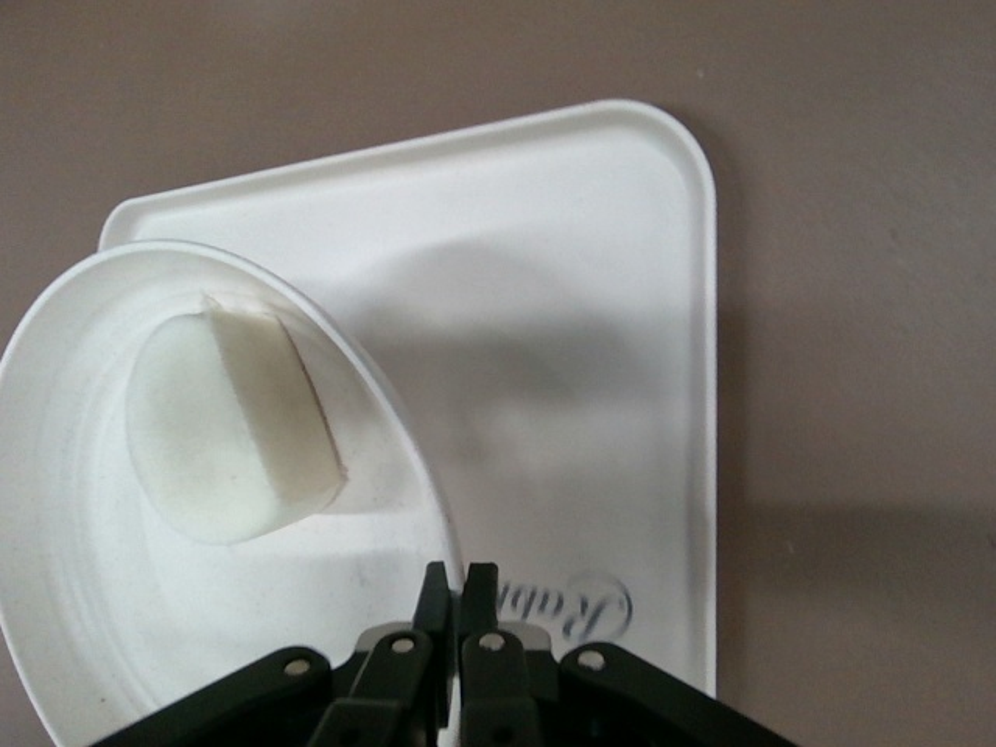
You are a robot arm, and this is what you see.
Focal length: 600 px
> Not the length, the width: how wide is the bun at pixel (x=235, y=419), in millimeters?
63 mm
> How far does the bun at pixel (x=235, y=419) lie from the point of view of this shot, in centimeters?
17.2 cm
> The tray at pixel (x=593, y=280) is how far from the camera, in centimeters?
20.4 cm
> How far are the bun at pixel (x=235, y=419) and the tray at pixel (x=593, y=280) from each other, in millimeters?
120 mm
